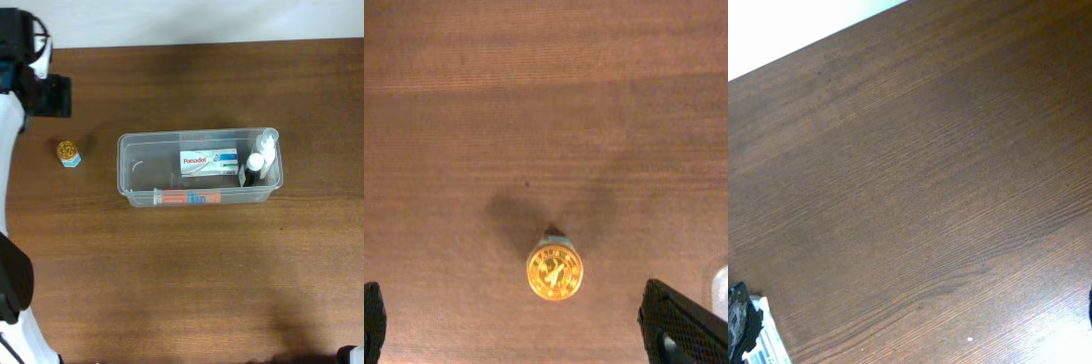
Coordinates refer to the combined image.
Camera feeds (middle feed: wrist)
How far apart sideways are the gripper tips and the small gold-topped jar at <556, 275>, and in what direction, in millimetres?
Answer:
Just about 29mm to the right.
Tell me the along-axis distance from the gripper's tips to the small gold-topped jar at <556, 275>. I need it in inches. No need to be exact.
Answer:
It's 4in.
